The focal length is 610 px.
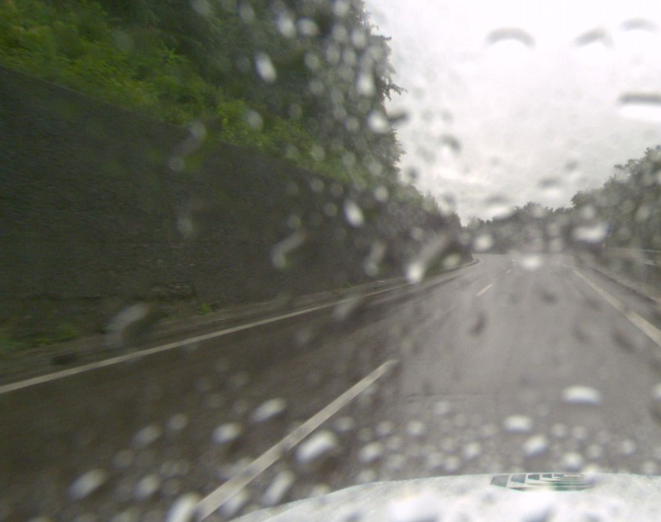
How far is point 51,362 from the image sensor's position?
10163 millimetres

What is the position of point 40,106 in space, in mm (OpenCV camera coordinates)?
(-4794, -2756, 13127)

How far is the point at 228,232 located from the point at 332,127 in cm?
6279

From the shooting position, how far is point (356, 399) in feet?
22.0

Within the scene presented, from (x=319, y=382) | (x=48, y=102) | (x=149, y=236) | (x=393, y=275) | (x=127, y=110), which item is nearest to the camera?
(x=319, y=382)

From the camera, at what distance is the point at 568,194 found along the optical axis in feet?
118

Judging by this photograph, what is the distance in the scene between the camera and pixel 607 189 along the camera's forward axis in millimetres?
34771

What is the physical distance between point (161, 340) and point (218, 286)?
4.03m

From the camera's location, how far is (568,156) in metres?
35.4

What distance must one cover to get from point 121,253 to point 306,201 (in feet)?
36.4

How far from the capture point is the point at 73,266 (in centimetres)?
1241

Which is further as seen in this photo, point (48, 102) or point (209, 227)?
point (209, 227)

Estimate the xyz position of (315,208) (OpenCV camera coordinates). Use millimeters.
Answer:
(-269, -2032, 25174)

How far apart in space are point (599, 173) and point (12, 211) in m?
31.4

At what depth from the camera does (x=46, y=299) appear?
1160 cm

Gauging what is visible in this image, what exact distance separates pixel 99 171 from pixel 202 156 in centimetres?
435

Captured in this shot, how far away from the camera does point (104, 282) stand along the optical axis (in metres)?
12.9

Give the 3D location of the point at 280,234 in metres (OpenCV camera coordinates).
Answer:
(-1.26, -0.86, 21.04)

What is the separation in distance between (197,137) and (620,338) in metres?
27.8

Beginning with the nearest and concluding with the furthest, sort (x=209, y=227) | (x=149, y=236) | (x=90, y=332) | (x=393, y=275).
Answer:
(x=90, y=332) → (x=149, y=236) → (x=209, y=227) → (x=393, y=275)

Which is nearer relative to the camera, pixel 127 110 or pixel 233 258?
pixel 127 110

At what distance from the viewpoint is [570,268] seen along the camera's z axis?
36.0 meters

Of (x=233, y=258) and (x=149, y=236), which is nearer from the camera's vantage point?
(x=149, y=236)
